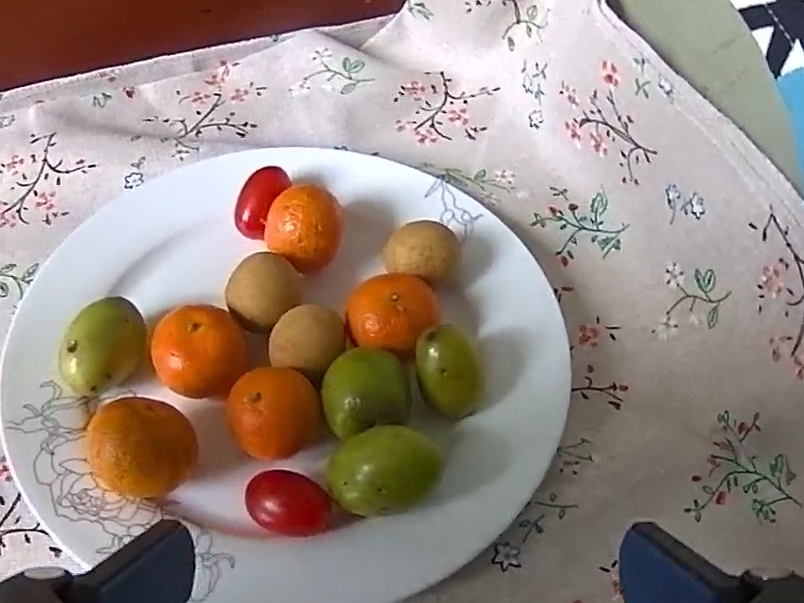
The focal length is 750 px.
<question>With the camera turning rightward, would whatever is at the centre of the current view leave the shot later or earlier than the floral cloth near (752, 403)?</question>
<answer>earlier</answer>
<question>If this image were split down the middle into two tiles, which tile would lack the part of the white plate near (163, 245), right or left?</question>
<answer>right</answer>
